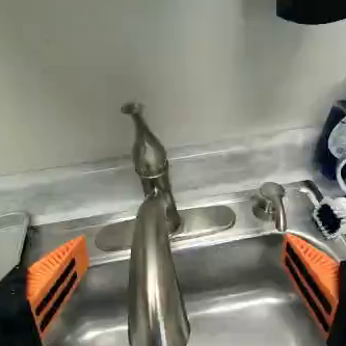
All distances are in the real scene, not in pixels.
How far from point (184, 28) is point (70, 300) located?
50.1cm

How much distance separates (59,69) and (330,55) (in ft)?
1.32

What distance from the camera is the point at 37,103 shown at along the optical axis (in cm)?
37.6

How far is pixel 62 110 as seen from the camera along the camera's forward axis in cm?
38.9

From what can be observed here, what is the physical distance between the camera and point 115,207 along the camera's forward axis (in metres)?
0.50

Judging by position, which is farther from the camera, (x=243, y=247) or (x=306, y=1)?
(x=243, y=247)

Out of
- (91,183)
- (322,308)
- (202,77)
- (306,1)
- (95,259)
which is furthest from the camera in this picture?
(91,183)

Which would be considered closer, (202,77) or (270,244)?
(202,77)

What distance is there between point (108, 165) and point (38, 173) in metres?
0.13

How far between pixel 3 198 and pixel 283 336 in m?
0.61

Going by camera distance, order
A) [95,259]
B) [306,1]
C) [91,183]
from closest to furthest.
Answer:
[306,1] → [95,259] → [91,183]

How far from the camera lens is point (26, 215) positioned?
18.95 inches

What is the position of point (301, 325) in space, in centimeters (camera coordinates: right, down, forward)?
(26.2, 31.0, 47.4)

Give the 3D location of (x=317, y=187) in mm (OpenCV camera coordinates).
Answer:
(295, 30, 489)

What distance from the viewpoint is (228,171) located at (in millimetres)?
494

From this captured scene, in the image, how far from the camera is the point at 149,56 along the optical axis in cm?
34.9

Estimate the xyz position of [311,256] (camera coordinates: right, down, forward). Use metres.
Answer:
(0.082, 0.050, 0.141)

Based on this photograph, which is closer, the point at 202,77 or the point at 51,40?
the point at 51,40

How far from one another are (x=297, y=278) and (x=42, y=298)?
0.15 meters

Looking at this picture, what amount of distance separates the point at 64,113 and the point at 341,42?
0.43 metres

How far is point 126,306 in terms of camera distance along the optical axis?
506 mm

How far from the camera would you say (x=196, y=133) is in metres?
0.45

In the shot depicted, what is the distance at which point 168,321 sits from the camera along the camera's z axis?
18.7cm
